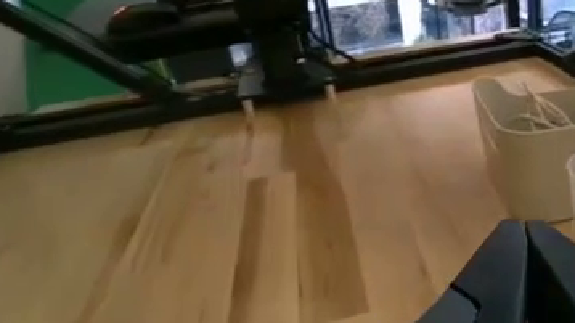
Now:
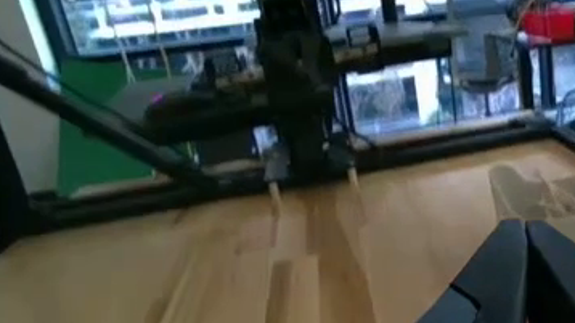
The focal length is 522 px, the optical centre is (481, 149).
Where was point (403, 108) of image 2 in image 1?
[387, 32]
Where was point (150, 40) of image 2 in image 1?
out of view
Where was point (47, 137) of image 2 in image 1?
[11, 58]
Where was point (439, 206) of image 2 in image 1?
[421, 122]
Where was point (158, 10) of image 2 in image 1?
out of view
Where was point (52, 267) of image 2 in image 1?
[14, 185]
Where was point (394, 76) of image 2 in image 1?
out of view
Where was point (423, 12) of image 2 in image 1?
out of view
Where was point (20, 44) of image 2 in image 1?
out of view
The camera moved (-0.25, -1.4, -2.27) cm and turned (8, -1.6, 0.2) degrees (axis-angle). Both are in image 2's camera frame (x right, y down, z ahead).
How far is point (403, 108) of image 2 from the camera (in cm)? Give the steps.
Match in image 1: (387, 32)
Lens distortion: small
Without the rotation = (387, 32) rotated by (-8, 1.6, -0.2) degrees = (404, 107)
Disparity in x = 404 − 403 = 1 px, too small to triangulate
Depth by eye ≈ 345.6 cm
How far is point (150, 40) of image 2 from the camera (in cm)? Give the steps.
Match in image 1: out of view, so can't triangulate
Depth by eye ≈ 315.8 cm
